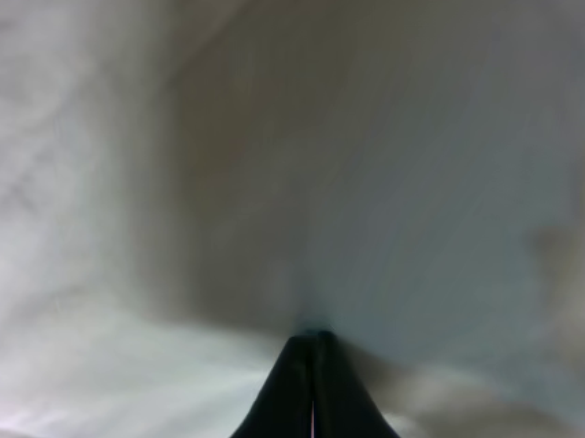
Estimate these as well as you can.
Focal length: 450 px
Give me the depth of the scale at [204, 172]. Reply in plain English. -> I don't see a scale.
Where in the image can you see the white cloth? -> [84, 169]
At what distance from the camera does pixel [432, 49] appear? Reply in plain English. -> 6.8 centimeters.
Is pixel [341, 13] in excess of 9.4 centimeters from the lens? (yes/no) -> no
